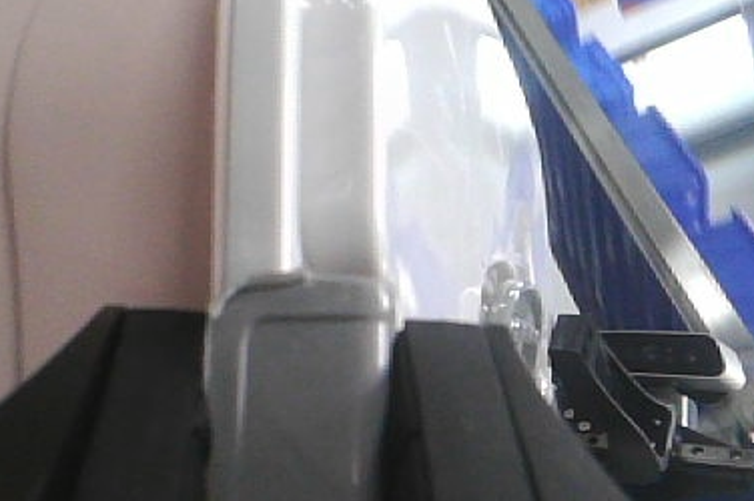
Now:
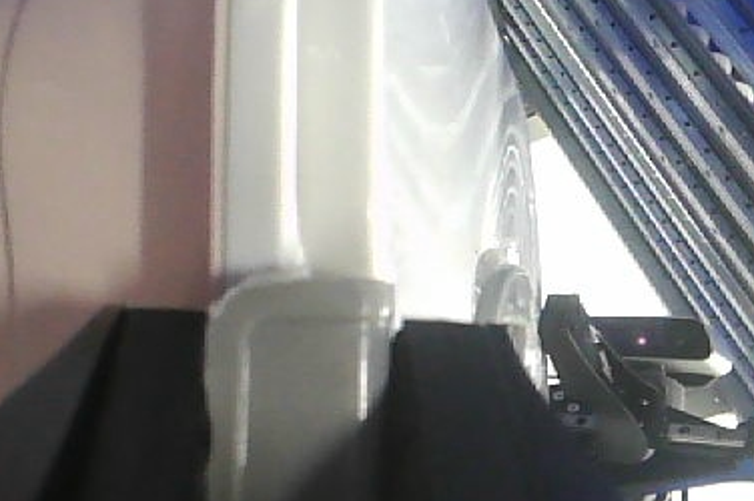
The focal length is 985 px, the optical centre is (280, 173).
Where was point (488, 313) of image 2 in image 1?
[495, 322]
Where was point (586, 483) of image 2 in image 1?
on the gripper
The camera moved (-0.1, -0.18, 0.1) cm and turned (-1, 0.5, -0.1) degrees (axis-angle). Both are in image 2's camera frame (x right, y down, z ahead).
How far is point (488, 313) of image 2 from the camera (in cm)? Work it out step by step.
In image 1: (495, 322)
Lens distortion: small
Without the rotation = (495, 322) rotated by (1, -0.5, 0.1) degrees = (485, 305)
Disparity in y = 305 - 313 = -8 px, too small to triangulate
Estimated depth ≈ 17.7 cm
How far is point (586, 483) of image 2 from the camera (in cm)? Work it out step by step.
In image 1: it moves with the camera, so can't triangulate
Estimated depth ≈ 8.5 cm
